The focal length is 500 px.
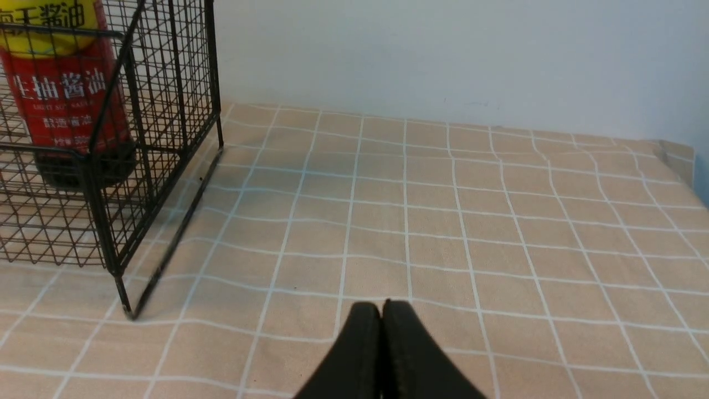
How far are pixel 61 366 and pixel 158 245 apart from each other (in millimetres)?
112

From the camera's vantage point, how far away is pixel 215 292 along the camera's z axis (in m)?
0.347

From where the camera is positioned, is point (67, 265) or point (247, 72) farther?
point (247, 72)

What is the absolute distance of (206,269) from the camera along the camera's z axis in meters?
0.365

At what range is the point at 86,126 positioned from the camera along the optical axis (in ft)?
1.064

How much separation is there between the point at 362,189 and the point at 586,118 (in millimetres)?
303

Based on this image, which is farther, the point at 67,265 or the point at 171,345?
the point at 67,265

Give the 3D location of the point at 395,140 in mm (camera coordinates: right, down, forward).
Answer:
(33, -75, 554)

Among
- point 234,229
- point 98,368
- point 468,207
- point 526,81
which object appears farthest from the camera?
point 526,81

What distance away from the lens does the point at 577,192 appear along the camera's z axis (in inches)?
19.47

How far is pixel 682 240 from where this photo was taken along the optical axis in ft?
1.449

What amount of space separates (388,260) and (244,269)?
108mm

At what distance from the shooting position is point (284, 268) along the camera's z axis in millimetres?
372

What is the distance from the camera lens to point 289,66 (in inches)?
22.64

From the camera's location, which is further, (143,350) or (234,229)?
(234,229)

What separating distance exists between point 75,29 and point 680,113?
1.979 feet

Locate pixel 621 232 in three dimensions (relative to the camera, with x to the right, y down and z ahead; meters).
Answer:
(0.226, 0.021, 0.444)

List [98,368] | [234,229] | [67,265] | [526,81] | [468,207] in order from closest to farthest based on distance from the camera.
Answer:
1. [98,368]
2. [67,265]
3. [234,229]
4. [468,207]
5. [526,81]

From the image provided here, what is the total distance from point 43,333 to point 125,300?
0.050 meters

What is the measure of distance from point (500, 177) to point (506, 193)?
2.8 centimetres

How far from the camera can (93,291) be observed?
0.338 m

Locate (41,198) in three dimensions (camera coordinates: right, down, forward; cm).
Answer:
(-26.2, -0.8, 40.8)

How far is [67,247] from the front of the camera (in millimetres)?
370
